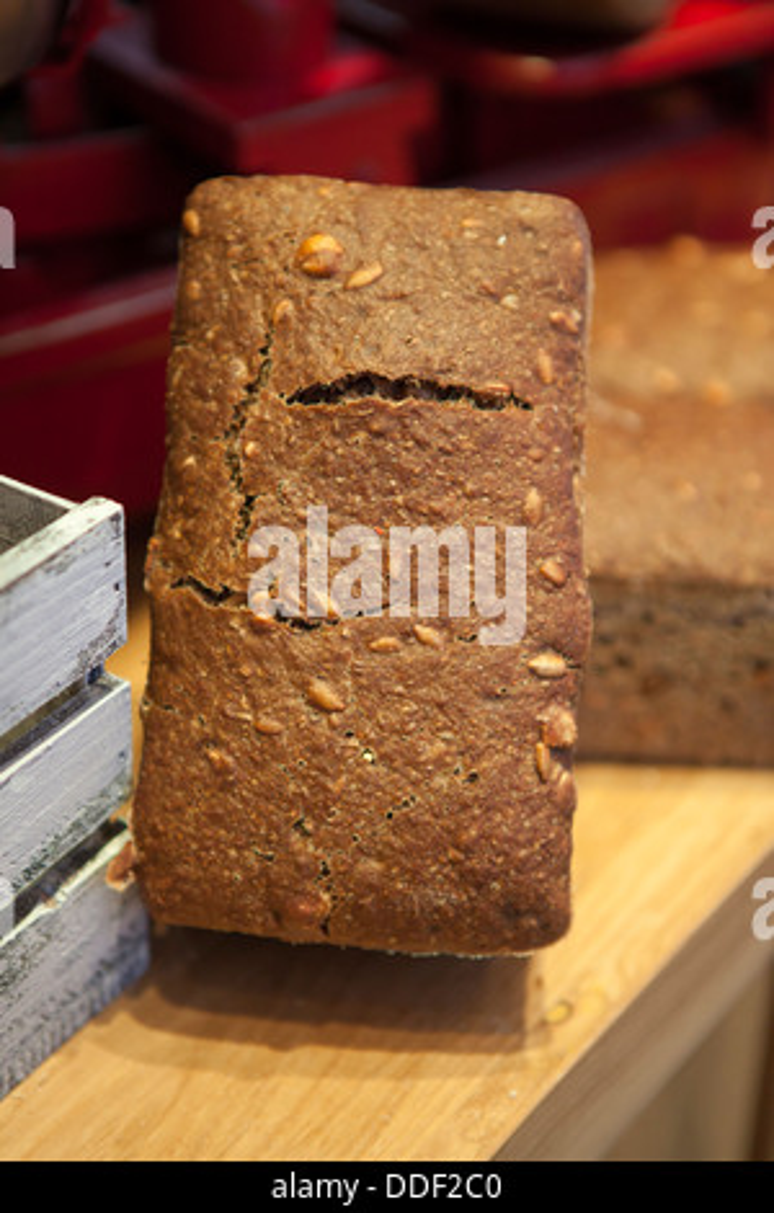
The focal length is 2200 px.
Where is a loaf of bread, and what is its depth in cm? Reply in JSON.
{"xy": [383, 450], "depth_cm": 54.9}
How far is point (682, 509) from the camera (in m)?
0.658
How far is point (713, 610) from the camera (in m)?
0.653
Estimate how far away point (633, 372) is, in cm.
70.3
